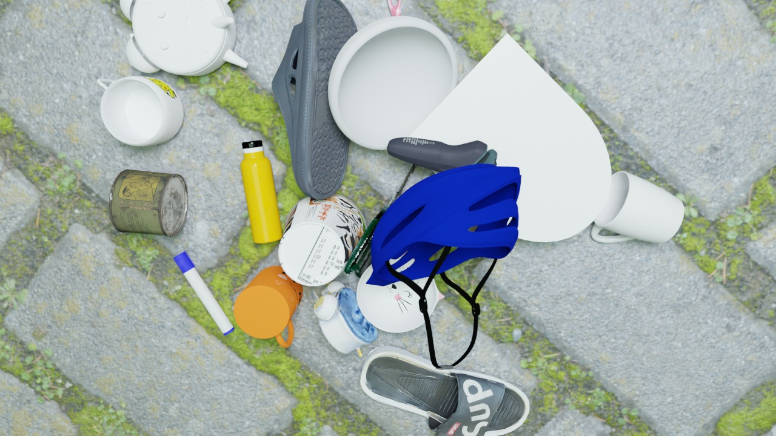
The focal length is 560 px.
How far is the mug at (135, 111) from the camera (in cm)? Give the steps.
Opposite edges: (100, 110), (183, 110)
Real span across the view ≈ 11.5 cm
Apparent span = 183 − 100 = 83 px
Depth = focal length × real span ÷ apparent span = 560 × 11.5 ÷ 83 = 77.6 cm
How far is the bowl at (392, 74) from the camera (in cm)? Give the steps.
Opposite edges: (438, 28), (340, 130)
Real span across the view ≈ 18.5 cm
Apparent span = √((438 − 340)² + (130 − 28)²) = 141 px
Depth = focal length × real span ÷ apparent span = 560 × 18.5 ÷ 141 = 73.5 cm
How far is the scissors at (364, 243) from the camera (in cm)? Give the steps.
Opposite edges: (413, 164), (357, 277)
Real span across the view ≈ 18.0 cm
Apparent span = √((413 − 357)² + (277 − 164)²) = 126 px
Depth = focal length × real span ÷ apparent span = 560 × 18.0 ÷ 126 = 80.0 cm
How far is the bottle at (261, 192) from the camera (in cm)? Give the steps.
Opposite edges: (251, 141), (268, 243)
Real span across the view ≈ 14.9 cm
Apparent span = √((268 − 251)² + (243 − 141)²) = 103 px
Depth = focal length × real span ÷ apparent span = 560 × 14.9 ÷ 103 = 81.0 cm
